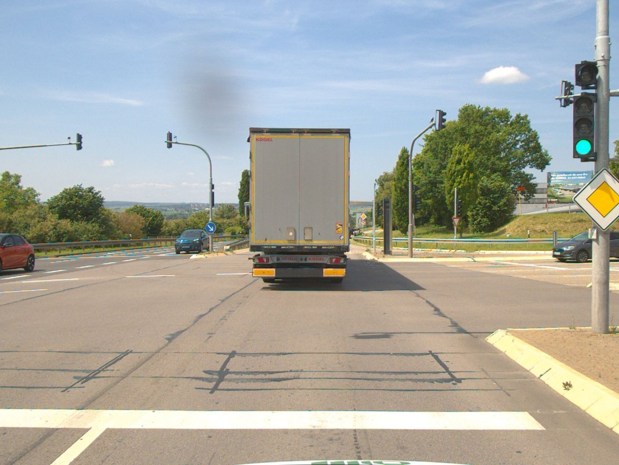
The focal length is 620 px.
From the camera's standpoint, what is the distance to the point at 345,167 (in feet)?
49.3

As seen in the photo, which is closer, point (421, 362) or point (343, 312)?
point (421, 362)

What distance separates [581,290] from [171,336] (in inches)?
480

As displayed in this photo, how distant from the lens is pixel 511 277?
2118 cm

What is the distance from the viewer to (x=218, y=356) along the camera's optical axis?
7822mm

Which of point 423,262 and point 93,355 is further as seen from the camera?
point 423,262

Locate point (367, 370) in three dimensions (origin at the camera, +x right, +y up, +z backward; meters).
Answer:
(0.64, -1.45, -6.92)

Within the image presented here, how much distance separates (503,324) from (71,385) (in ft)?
23.4

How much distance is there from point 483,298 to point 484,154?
56.5 m

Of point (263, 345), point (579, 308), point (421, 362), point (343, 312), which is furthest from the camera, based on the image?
point (579, 308)

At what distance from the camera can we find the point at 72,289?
637 inches

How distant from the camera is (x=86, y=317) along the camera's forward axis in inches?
434

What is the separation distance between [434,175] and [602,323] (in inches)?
2259

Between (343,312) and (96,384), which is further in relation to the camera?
(343,312)

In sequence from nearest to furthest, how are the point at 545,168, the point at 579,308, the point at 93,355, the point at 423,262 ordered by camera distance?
1. the point at 93,355
2. the point at 579,308
3. the point at 423,262
4. the point at 545,168

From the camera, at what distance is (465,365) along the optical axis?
7075 mm

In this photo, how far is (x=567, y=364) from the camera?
21.3ft

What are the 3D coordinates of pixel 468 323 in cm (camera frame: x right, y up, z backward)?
(271, -147, -1054)

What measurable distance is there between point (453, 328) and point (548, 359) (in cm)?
304

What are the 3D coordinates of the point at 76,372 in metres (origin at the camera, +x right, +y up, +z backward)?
(-2.53, -1.45, -6.88)

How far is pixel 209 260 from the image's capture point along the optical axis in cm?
3174

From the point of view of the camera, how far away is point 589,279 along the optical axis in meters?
20.3

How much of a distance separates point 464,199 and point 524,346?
46163mm
